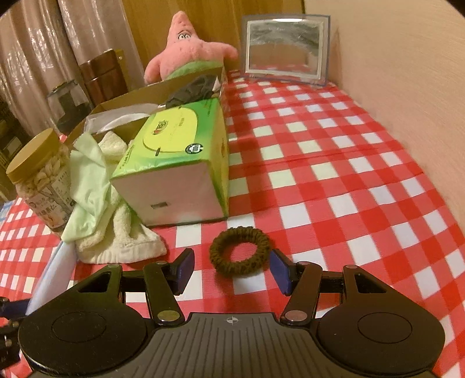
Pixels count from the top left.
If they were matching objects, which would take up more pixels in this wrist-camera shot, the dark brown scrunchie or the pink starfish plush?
the dark brown scrunchie
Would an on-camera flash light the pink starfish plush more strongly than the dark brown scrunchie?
no
